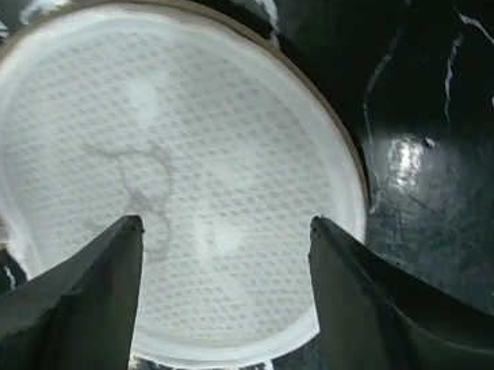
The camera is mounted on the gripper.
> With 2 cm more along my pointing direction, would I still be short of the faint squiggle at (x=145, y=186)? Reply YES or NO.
YES.
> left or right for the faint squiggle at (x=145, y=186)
Left.
